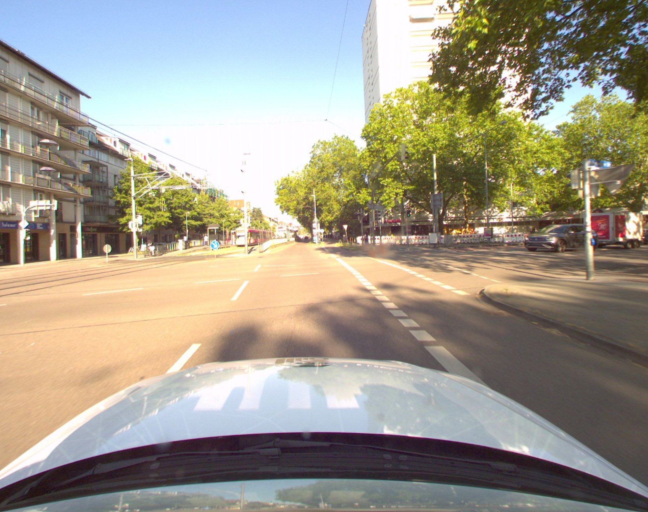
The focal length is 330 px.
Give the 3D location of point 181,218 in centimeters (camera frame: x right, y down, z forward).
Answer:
(-2652, -691, 5824)

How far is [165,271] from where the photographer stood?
13.8m

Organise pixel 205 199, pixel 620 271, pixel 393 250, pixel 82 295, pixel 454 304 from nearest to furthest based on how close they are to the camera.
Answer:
pixel 454 304 → pixel 82 295 → pixel 620 271 → pixel 393 250 → pixel 205 199

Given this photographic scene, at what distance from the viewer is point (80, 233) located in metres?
35.0

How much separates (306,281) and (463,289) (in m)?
4.26

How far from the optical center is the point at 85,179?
133 ft

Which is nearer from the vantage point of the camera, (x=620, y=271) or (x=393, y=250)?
(x=620, y=271)

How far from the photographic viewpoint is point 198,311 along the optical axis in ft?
20.6

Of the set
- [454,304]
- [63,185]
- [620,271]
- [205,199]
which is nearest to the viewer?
[454,304]

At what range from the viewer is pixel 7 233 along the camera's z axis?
2994cm

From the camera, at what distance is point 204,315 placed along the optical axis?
6.02m

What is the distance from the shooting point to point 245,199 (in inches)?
1076

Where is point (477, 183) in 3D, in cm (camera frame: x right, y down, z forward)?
(1545, -739, 3424)

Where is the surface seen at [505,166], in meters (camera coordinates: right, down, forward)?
(21.43, -10.57, 40.25)

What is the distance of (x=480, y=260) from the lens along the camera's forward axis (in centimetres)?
1552

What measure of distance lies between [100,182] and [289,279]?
46.0 meters

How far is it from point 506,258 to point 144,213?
143ft

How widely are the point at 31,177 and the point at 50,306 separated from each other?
103 feet

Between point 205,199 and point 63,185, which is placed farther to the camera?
point 205,199

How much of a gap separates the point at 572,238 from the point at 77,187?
44350mm

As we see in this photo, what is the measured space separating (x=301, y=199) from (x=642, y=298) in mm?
68478

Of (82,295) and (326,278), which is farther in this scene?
(326,278)

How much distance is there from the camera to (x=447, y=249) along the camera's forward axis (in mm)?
26026
